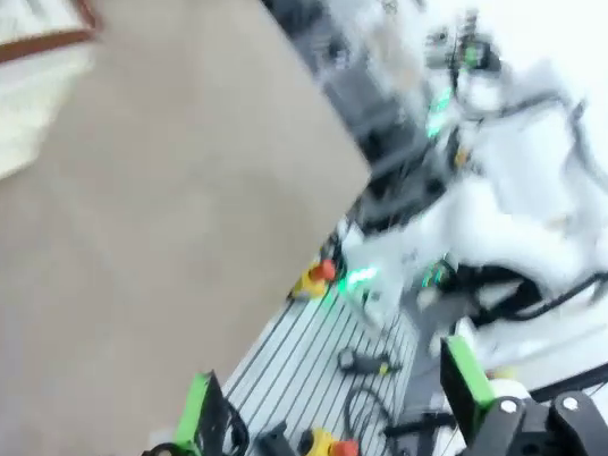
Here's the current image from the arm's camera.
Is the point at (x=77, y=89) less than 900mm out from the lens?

yes

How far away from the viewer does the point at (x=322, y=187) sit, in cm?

~86.9cm

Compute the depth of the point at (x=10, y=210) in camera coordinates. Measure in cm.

~35.3cm

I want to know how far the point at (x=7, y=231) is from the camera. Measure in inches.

~13.5in

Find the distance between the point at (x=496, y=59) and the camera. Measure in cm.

~73.6cm

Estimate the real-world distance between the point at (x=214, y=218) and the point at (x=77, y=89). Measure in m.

~0.272m

